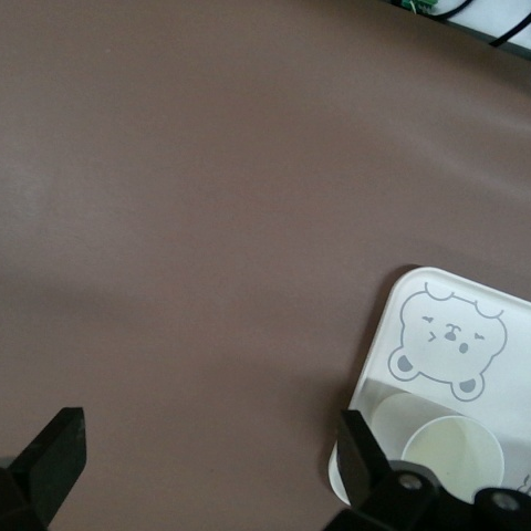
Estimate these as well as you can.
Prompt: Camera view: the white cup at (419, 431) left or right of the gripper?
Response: right

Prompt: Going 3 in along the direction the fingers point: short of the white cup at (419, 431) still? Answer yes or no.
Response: yes

